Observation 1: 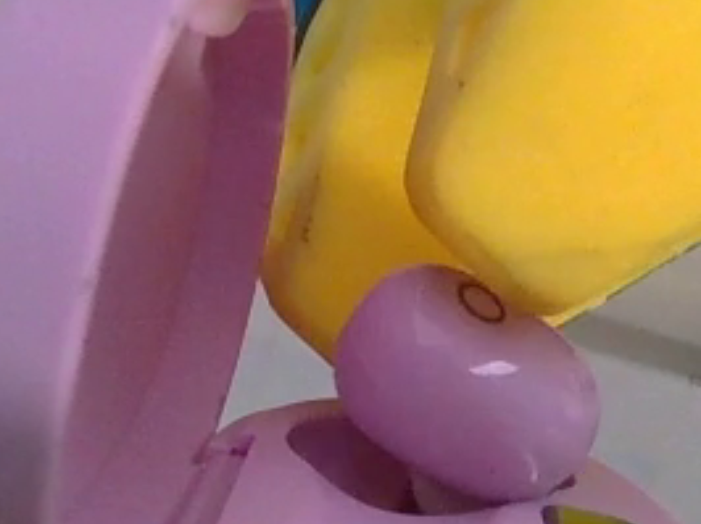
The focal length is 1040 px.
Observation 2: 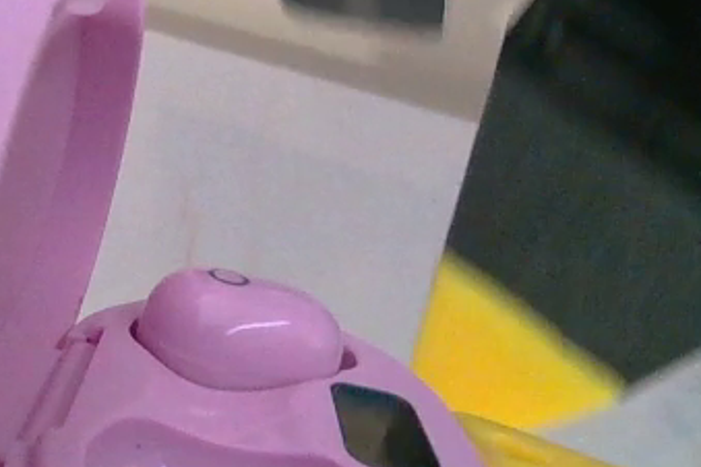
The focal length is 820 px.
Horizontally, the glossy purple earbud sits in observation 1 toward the right.
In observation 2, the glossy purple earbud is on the left.
